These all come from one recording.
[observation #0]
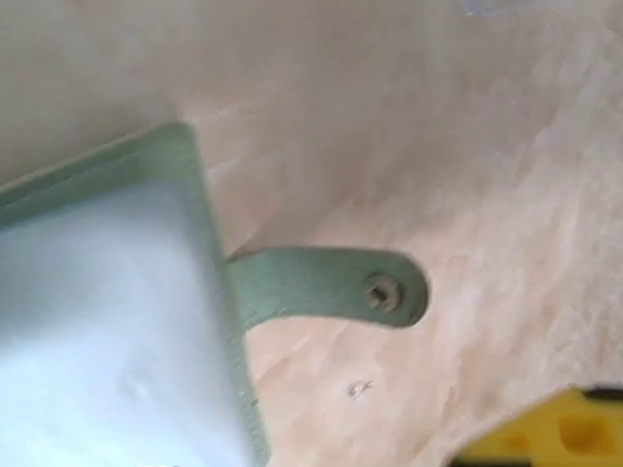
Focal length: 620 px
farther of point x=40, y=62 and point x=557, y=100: point x=557, y=100
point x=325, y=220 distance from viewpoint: 18.8 centimetres
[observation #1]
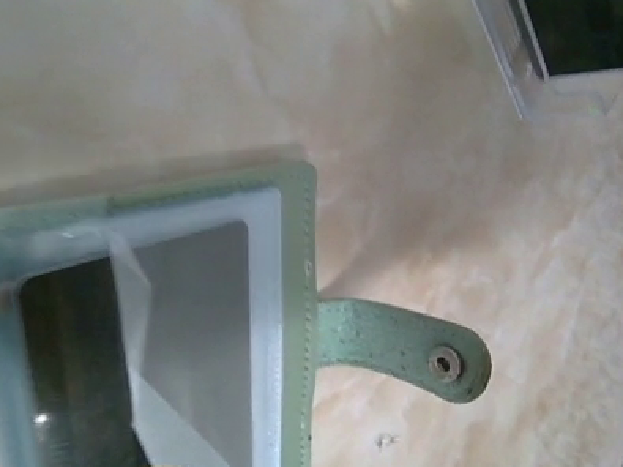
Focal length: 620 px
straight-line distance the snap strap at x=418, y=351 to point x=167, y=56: 9.8 centimetres
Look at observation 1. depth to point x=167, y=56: 12.7 centimetres
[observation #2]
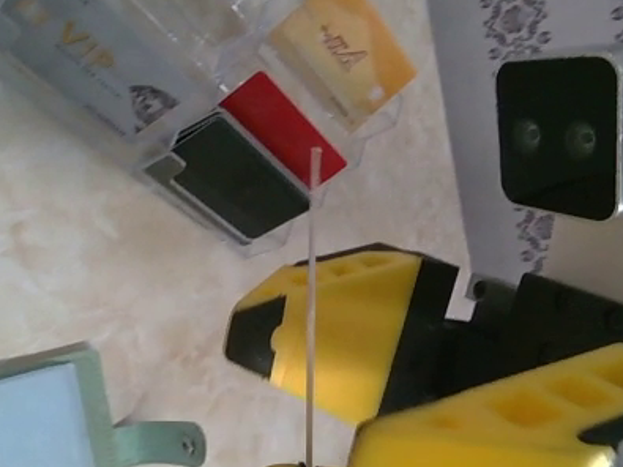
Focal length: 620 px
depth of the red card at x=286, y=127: 34.7 centimetres
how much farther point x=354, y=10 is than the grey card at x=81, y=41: 6.1 centimetres
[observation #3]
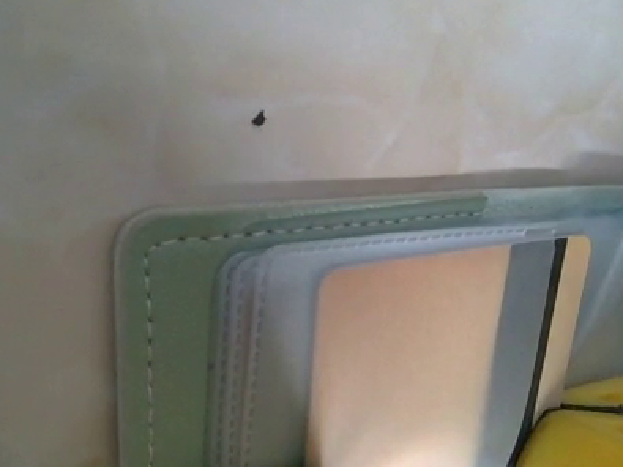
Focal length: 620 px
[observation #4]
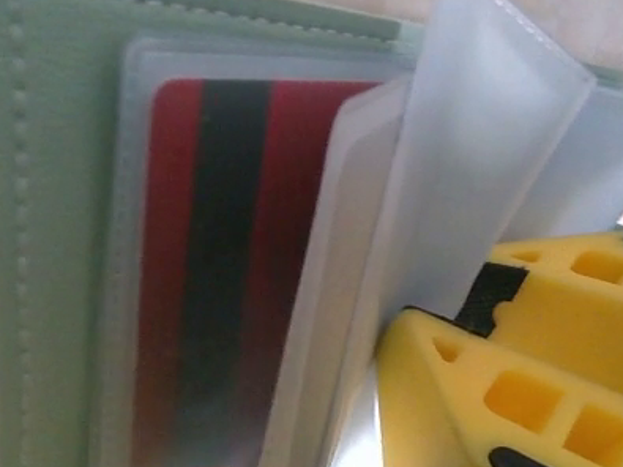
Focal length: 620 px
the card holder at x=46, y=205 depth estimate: 6.9 centimetres
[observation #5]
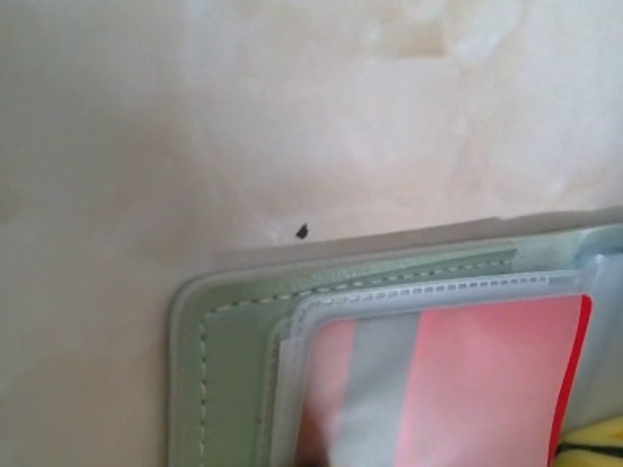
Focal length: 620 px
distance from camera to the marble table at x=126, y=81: 6.2 centimetres
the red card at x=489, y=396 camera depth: 10.5 centimetres
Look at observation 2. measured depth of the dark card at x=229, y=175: 34.4 centimetres
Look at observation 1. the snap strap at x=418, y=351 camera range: 16.8 centimetres
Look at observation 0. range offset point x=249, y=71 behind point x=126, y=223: 2.6 centimetres
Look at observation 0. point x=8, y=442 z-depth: 11.8 centimetres
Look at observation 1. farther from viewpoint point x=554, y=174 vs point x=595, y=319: point x=595, y=319
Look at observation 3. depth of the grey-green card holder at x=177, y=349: 7.7 centimetres
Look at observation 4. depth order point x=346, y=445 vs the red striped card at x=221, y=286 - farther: point x=346, y=445
